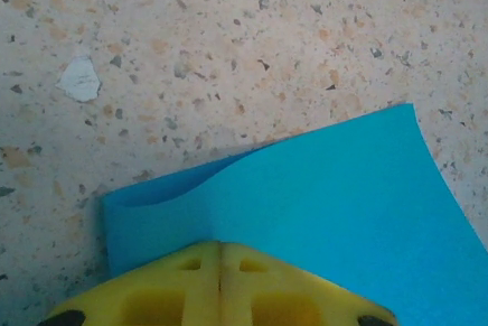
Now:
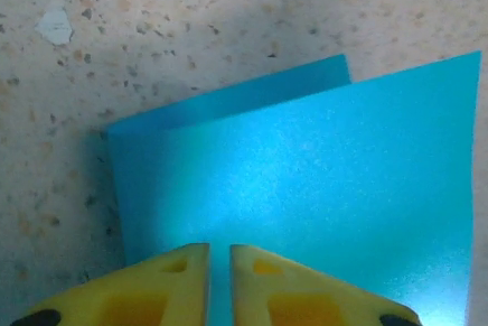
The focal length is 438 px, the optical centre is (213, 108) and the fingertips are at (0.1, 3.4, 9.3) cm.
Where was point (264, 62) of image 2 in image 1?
[322, 95]
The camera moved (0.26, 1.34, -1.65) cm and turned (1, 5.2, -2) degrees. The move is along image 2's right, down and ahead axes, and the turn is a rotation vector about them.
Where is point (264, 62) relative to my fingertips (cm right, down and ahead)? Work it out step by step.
In image 1: (322, 95)
Lens distortion: small
Without the rotation = (322, 95) rotated by (-1, -5.2, 2) degrees = (281, 106)
Parallax in y = 106 - 62 = 44 px
Pixels from centre = 106 - 108 = -2 px
Depth = (focal length * move down - pixels from centre * move ahead) / parallax = (438 * 1.34 - (-2) * (-1.65)) / 44 = (586.92 - 3.3) / 44 = 583.62 / 44 = 13.3 cm
Right of the camera = (x - centre x) * depth / focal length = (264 - 213) * 13.3 / 438 = 1.5 cm
Down from the camera = (y - centre y) * depth / focal length = (62 - 108) * 13.3 / 438 = -1.4 cm
Offset = (right, down, depth) - fingertips = (1.5, -1.4, 13.3) - (0.1, 3.4, 9.3) = (1.4, -4.8, 4.0) cm
Between the fingers? no
